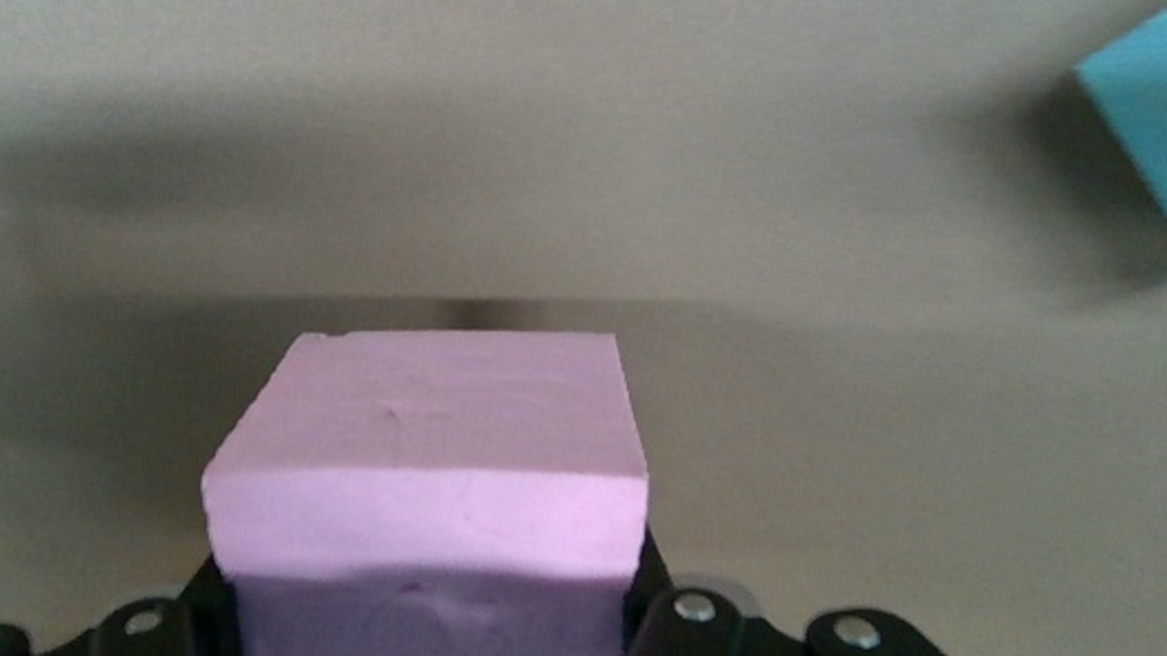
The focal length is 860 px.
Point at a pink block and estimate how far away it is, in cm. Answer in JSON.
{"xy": [430, 494], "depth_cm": 11.2}
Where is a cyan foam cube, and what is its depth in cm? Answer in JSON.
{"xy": [1145, 81], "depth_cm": 18.3}
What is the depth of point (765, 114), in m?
0.202
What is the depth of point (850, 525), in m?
0.227
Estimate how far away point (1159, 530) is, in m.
0.220
